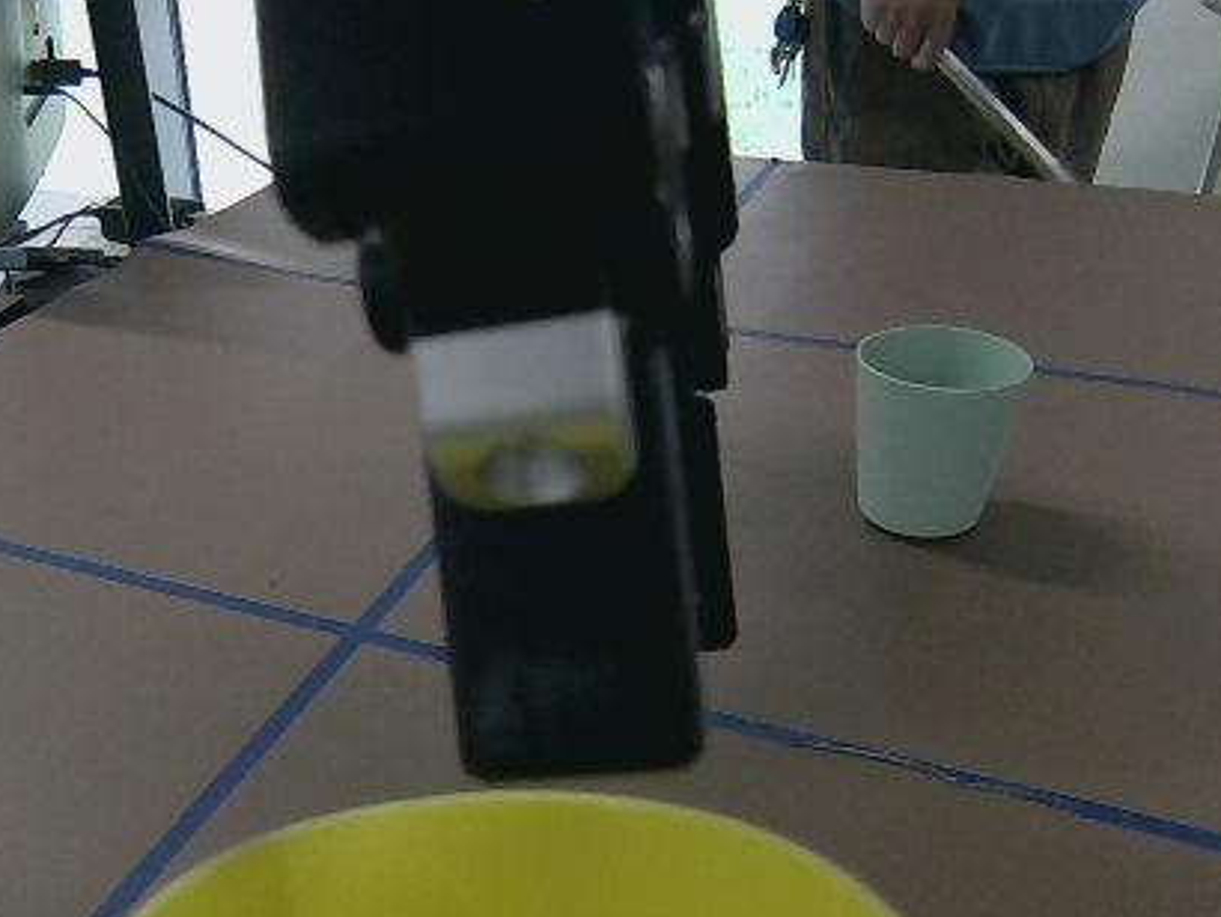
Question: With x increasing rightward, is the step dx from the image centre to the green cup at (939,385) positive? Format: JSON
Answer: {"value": "yes"}

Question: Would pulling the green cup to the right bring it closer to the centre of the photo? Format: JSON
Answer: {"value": "no"}

